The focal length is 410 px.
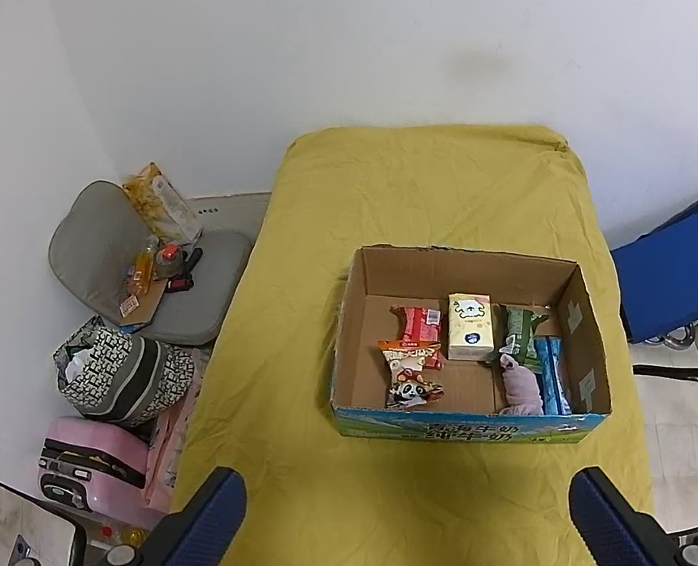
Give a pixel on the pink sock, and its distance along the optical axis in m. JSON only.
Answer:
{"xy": [519, 389], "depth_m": 0.452}

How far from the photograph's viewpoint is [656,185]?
812mm

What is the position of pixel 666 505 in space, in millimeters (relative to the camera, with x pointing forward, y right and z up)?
(551, 664, -446)

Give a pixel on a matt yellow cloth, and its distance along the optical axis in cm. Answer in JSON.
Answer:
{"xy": [416, 556], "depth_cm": 36.9}

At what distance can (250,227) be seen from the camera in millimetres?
1207

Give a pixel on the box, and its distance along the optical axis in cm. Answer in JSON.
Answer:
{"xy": [589, 334], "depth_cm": 44.9}

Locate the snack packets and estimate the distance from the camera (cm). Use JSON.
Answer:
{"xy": [413, 366], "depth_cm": 47.2}

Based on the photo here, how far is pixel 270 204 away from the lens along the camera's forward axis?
82.3 centimetres

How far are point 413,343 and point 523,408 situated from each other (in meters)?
0.159

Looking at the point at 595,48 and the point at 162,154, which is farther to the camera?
the point at 162,154

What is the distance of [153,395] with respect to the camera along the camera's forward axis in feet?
2.866

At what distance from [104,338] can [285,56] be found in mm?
728

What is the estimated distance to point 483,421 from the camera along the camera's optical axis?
388 mm

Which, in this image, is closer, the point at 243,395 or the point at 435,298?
the point at 243,395

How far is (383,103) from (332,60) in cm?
15.7

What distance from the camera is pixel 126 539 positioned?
860 mm

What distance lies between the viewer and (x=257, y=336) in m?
0.601

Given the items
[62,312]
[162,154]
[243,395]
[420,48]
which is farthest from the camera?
[162,154]

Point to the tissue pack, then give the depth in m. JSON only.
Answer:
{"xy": [469, 327], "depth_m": 0.520}

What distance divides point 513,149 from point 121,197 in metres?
1.063

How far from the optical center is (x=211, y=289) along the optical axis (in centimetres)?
108.0

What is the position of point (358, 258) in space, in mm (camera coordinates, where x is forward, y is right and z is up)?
(553, 13, 34)
